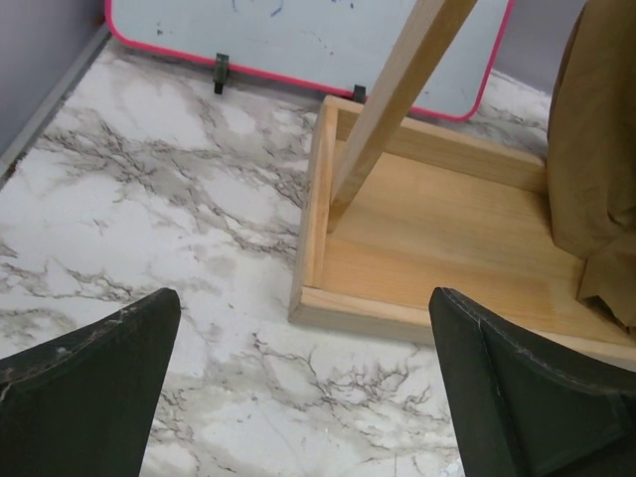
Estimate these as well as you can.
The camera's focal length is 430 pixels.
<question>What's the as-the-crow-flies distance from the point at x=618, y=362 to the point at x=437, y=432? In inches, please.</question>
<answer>7.8in</answer>
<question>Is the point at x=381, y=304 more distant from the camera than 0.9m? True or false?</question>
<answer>false</answer>
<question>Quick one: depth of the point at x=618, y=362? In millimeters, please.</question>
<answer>409mm</answer>
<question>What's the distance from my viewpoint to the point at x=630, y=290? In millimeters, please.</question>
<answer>470mm</answer>
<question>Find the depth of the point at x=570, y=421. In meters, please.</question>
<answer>0.066m</answer>
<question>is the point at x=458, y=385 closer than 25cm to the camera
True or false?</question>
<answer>true</answer>
